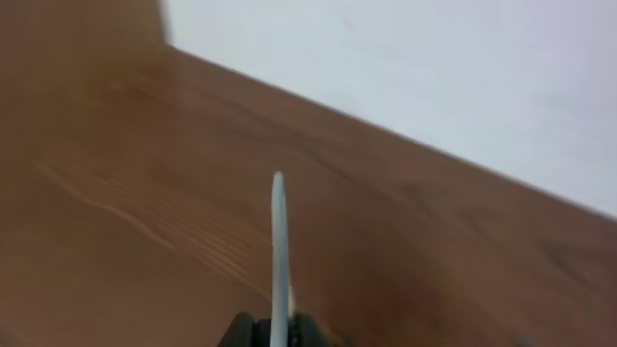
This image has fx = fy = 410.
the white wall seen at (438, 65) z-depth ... 580 millimetres.
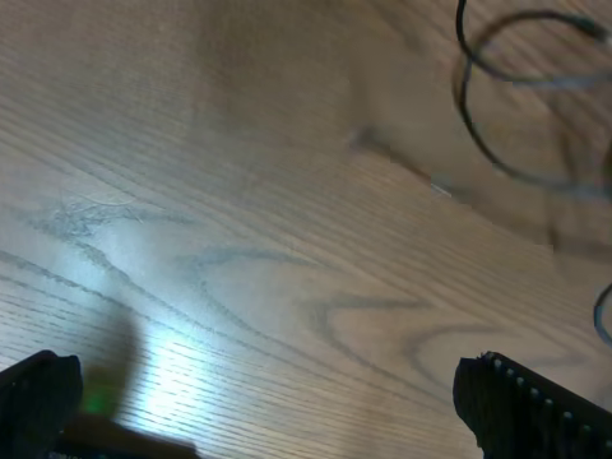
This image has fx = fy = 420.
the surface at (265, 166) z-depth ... 310 millimetres.
